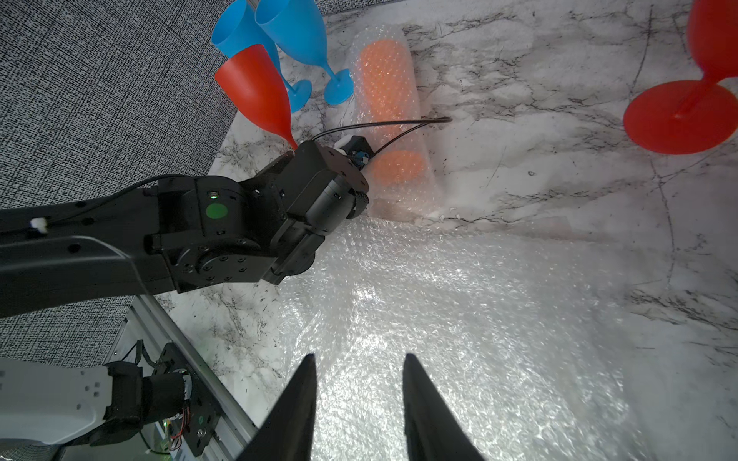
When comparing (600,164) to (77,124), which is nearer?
(600,164)

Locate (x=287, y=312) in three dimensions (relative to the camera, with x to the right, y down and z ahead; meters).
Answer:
(-0.111, 0.129, 0.400)

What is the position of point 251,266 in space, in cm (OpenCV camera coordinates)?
(-8.7, 3.3, 20.8)

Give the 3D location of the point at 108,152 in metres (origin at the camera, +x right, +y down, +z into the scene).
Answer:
(-0.526, -0.138, 0.539)

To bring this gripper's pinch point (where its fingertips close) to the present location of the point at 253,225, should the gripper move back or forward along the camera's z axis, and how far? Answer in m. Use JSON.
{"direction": "forward", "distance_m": 0.129}

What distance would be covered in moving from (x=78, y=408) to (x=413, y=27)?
2.318ft

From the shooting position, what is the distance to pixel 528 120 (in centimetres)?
31.7

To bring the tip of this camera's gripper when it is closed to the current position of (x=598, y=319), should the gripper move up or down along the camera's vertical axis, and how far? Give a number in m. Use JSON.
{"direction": "down", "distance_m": 0.030}

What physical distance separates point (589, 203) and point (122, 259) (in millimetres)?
398

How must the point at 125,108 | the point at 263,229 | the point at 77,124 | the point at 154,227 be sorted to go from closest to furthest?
1. the point at 154,227
2. the point at 263,229
3. the point at 77,124
4. the point at 125,108

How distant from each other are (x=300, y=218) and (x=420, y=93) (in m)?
0.304

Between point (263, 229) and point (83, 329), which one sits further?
point (83, 329)

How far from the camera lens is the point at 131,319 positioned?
0.617m

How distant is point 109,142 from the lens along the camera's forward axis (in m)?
0.537

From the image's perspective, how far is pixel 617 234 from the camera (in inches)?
9.67

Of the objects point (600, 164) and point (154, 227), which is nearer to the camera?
point (154, 227)

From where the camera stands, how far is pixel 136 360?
1.747ft

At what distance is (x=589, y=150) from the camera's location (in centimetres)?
27.7

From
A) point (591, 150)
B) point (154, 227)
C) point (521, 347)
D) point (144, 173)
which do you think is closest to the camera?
point (154, 227)

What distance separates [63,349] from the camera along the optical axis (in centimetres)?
55.8

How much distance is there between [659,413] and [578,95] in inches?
11.55

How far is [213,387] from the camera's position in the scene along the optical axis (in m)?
0.429

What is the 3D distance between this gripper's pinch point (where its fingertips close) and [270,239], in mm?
149

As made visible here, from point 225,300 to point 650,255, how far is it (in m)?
0.581

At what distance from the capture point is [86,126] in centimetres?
50.7

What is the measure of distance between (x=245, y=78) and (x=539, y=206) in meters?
0.352

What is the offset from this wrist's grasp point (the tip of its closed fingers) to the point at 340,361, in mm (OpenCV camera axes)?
(-25, 116, 237)
